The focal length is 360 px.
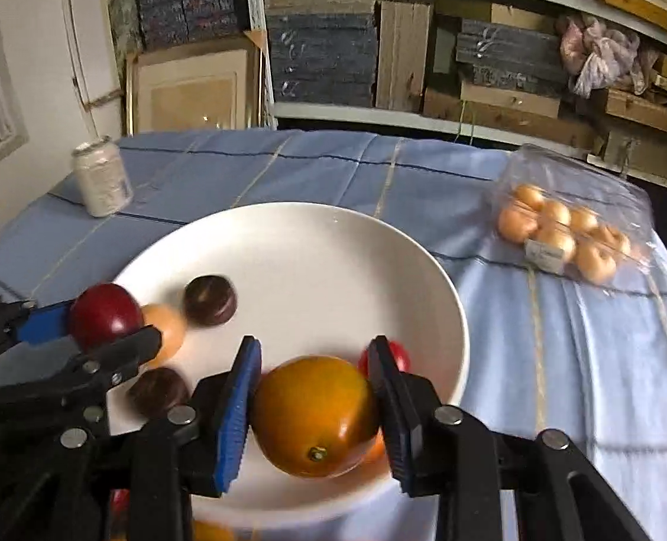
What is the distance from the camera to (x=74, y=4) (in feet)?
2.74

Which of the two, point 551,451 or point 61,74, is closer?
point 551,451

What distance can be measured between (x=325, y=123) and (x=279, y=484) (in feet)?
4.21

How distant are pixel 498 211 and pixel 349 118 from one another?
1.02 m

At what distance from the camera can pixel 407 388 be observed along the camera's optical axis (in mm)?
91

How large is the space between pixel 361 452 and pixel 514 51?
4.030ft

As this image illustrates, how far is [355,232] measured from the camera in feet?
0.99

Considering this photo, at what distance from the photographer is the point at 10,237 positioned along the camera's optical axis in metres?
0.35

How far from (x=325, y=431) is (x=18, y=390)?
10.7 cm

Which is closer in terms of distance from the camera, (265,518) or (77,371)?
(77,371)

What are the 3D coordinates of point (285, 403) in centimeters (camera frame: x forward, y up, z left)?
(9.7, -3.8, 1.3)

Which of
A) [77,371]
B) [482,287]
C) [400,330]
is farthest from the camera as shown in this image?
[482,287]

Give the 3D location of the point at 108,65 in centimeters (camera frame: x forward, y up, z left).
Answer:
(112.7, 85.7, 93.5)

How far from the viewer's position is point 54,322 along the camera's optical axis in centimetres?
14.3

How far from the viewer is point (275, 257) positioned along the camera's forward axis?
0.30 meters

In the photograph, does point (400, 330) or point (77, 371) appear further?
point (400, 330)

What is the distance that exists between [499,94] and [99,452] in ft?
4.12

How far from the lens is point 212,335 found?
25.0cm

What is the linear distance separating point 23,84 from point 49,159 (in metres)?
0.33

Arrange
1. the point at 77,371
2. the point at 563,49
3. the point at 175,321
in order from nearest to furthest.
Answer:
the point at 77,371
the point at 175,321
the point at 563,49

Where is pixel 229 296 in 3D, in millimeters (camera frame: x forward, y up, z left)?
(249, -18, 73)

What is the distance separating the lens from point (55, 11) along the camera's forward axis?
0.78m

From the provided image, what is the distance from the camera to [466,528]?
4.7cm
